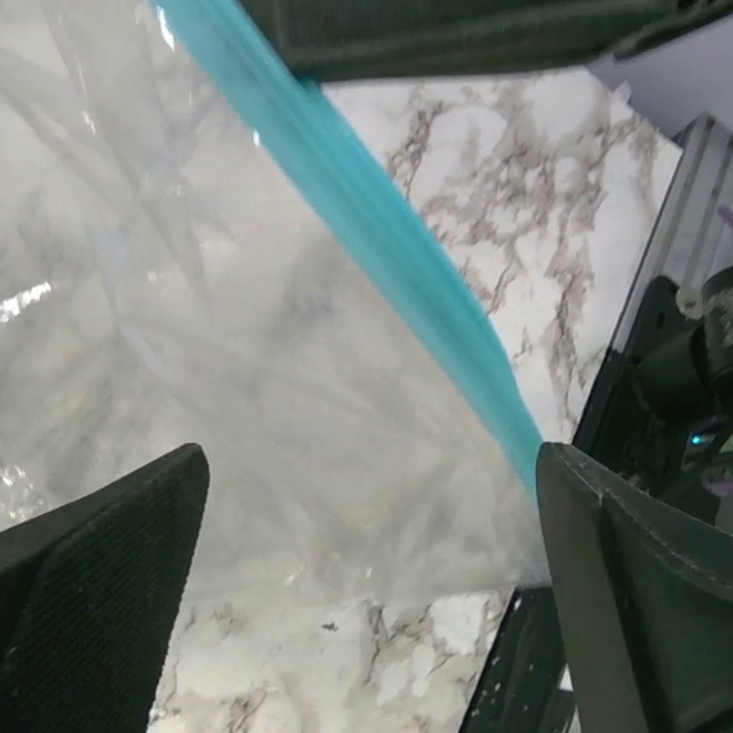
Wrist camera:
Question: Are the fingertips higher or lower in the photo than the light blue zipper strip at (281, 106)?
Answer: Lower

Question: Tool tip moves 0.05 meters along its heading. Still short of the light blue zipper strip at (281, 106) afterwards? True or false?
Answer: False

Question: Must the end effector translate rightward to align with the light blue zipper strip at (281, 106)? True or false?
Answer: False

